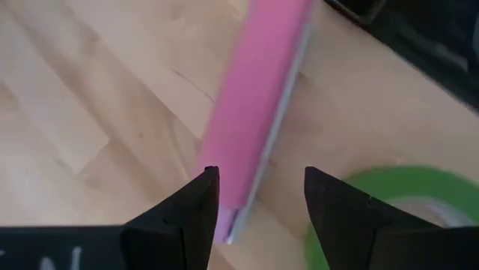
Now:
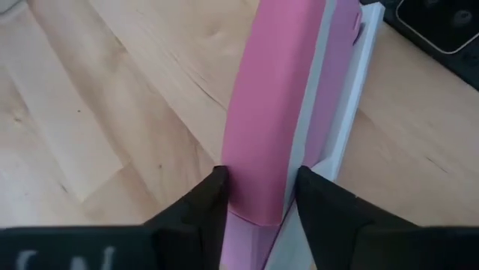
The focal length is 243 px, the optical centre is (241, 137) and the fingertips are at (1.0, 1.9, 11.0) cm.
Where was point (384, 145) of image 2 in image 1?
[323, 101]
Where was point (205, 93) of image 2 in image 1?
[174, 70]
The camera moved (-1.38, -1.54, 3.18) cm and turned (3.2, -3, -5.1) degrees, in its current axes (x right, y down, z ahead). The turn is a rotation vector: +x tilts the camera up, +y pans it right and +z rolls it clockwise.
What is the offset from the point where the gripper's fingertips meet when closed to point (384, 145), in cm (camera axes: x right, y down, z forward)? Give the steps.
In image 1: (323, 101)
Lens distortion: small
Without the rotation = (323, 101) rotated by (-3.2, 3, 5.1) degrees = (339, 122)
Disparity in x = 339 - 384 = -45 px
Pixels from centre = 339 - 241 = 98 px
Depth = (focal length × move right - pixels from centre × move ahead) / disparity = (243 × (-1.38) - 98 × 3.18) / (-45) = (-335.34 - 311.64) / (-45) = -646.98 / (-45) = 14.4 cm
Right of the camera = (x - centre x) × depth / focal length = (384 - 241) × 14.4 / 243 = 8.5 cm
Down from the camera = (y - centre y) × depth / focal length = (145 - 137) × 14.4 / 243 = 0.5 cm
From the fingertips = (right, down, depth) - fingertips = (8.5, 0.5, 14.4) - (1.0, 1.9, 11.0) = (7.5, -1.4, 3.4) cm
Between the fingers? no
